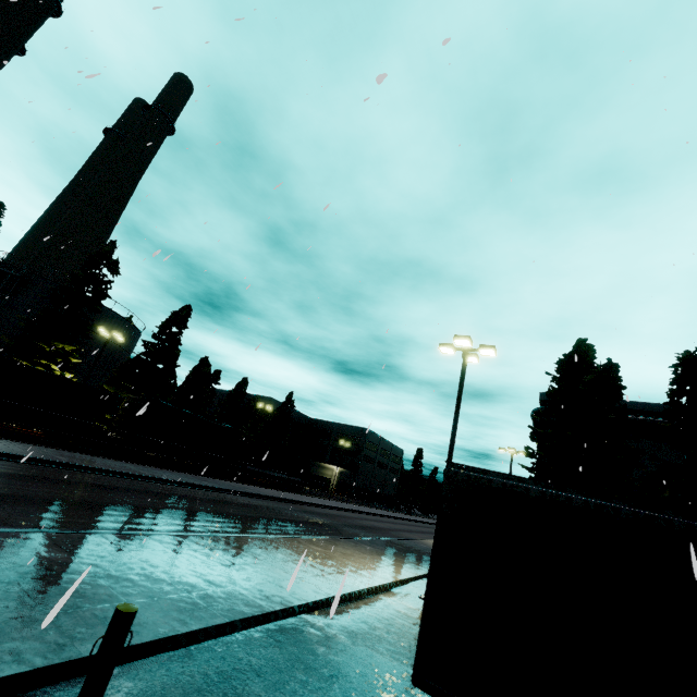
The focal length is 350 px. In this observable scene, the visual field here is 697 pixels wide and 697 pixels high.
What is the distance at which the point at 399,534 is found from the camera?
3338 centimetres

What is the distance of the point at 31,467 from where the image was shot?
52.2 feet

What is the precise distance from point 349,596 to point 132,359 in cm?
3933

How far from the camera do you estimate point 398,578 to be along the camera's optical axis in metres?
13.6

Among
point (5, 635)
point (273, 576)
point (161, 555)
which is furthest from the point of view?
point (273, 576)

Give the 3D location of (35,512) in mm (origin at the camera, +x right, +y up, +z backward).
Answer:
(-9090, -4758, -10117)

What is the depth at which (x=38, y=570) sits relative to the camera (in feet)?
20.6

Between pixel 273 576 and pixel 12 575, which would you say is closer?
pixel 12 575

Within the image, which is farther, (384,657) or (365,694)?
(384,657)

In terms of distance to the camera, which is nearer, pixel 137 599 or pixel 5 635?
pixel 5 635

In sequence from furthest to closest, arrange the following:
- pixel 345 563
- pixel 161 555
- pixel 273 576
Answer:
1. pixel 345 563
2. pixel 273 576
3. pixel 161 555

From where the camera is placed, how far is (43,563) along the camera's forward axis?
6559 mm

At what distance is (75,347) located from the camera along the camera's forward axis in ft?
108

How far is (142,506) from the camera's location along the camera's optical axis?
1455 centimetres

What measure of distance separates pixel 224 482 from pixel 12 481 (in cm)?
2017

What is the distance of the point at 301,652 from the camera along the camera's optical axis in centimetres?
639

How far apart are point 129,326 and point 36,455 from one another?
27.9 metres

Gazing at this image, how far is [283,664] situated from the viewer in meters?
5.85

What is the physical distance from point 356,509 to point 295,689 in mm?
44895

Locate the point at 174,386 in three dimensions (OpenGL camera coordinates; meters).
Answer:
(-39.66, -8.58, -79.56)

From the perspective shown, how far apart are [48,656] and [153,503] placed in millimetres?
13039

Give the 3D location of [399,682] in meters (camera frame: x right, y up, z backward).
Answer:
(0.92, -6.08, -6.35)

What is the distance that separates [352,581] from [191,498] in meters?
12.6
